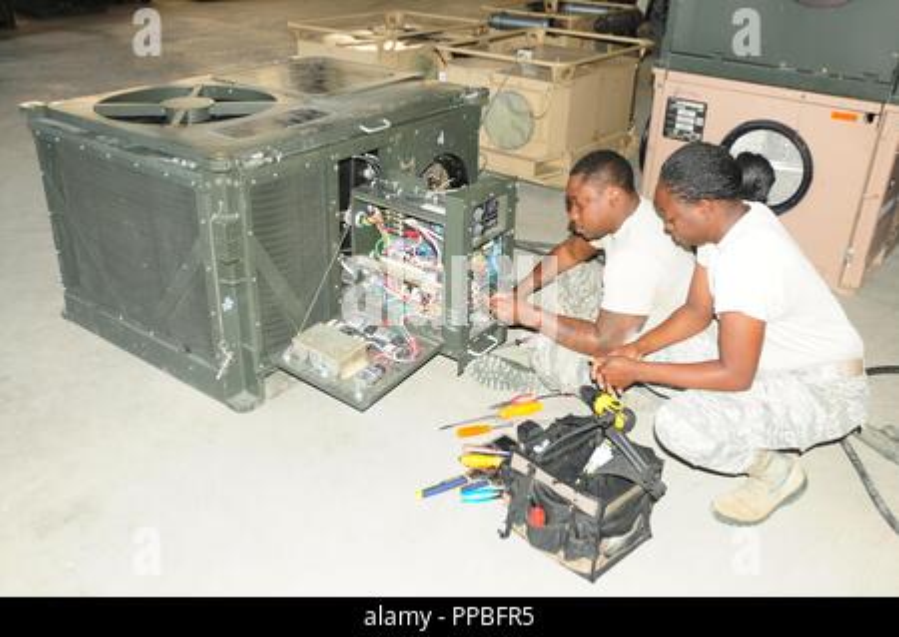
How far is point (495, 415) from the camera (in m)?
2.938
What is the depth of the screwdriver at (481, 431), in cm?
282.4
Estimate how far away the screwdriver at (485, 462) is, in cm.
255.7
